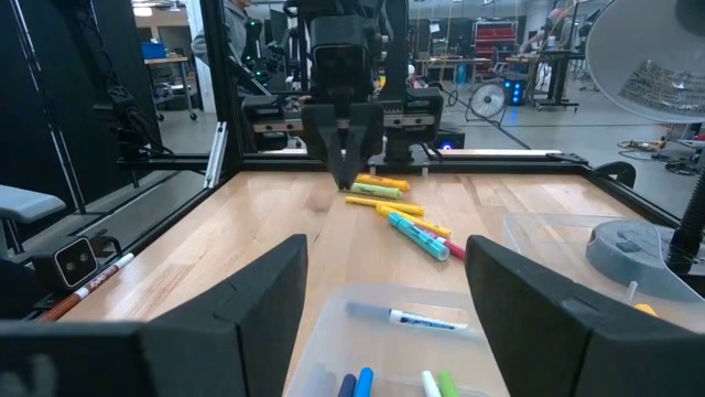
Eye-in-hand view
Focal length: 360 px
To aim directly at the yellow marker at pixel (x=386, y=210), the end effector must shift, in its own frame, down.
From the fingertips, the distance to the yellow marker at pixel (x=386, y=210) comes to 45 cm.
